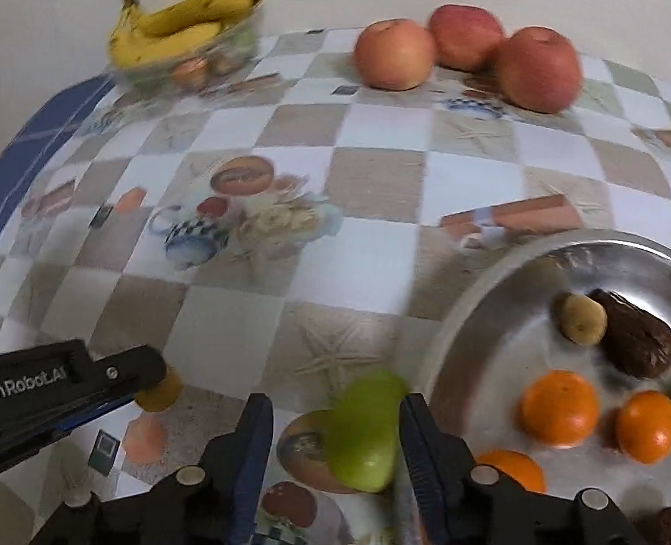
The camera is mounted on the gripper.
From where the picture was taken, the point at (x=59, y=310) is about 233 mm away.
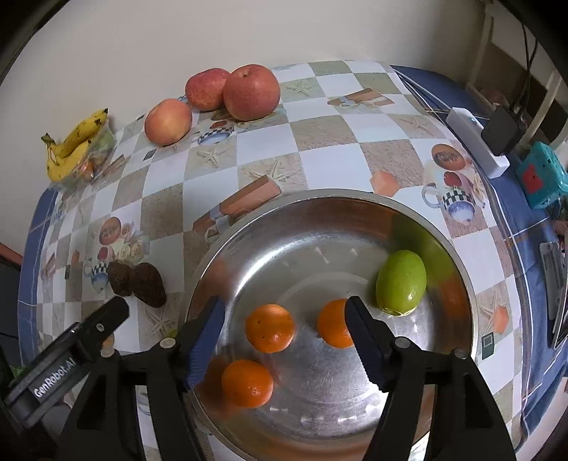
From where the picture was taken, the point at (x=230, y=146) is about 229 mm away.
